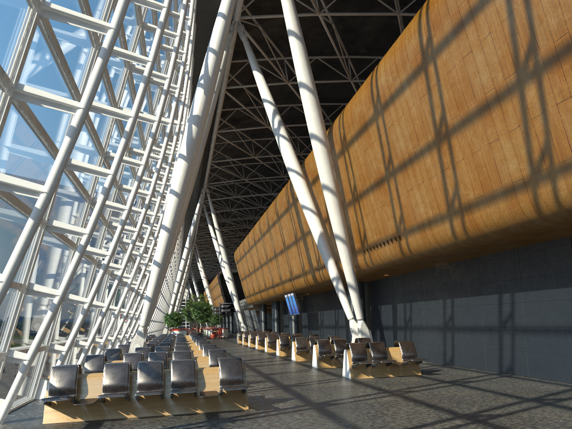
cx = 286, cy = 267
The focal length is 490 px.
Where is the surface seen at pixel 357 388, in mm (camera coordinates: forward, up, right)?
(10521, -2575, 1522)

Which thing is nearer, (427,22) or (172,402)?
(172,402)

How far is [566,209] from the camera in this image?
8.13 meters

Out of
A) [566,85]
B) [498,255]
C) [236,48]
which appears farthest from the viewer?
[236,48]

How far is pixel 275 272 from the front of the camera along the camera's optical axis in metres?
30.4

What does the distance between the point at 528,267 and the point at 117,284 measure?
10502mm

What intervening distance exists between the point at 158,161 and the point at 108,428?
887 centimetres

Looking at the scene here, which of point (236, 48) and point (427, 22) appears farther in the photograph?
point (236, 48)

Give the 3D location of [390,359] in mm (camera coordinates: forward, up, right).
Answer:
(12612, -2343, 2668)

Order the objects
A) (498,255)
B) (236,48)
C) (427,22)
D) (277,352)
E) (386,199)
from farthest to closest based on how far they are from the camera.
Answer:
(236,48)
(277,352)
(386,199)
(498,255)
(427,22)

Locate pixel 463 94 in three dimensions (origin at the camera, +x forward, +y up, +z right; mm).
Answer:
(9640, 3392, 3483)

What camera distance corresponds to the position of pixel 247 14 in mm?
24758

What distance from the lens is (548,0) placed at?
7.31m

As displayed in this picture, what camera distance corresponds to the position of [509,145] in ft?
29.0

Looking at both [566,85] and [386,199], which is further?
[386,199]

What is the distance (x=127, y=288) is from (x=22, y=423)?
8646 mm

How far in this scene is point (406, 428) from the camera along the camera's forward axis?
6.57 metres

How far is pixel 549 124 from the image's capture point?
787cm

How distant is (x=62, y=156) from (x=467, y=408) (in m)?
6.88

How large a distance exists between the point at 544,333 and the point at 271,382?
6.33 metres

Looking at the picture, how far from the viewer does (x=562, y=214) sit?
8.32 metres

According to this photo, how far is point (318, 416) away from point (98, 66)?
18.9 ft

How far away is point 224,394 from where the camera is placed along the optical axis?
27.7 feet
